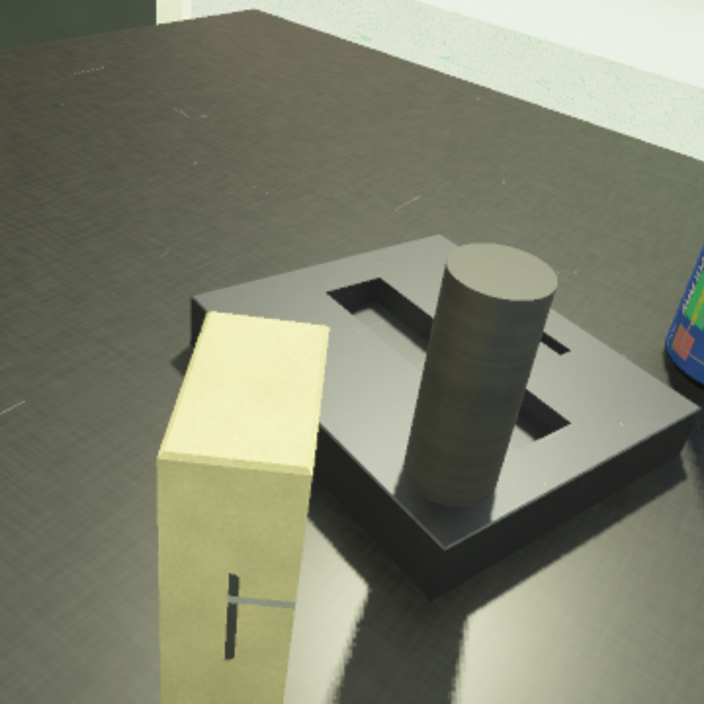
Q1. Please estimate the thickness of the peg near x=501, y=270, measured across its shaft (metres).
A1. 0.026

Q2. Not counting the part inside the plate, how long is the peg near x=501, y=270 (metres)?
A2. 0.064

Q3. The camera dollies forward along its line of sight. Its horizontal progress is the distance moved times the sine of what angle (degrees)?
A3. 55

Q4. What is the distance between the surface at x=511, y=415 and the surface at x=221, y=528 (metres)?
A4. 0.102

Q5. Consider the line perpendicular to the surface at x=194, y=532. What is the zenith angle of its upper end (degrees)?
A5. 90

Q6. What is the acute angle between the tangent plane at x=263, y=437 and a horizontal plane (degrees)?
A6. 0

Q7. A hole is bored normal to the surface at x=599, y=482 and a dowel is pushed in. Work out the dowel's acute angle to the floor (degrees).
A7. 0

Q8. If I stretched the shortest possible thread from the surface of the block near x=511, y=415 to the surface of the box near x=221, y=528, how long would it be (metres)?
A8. 0.040

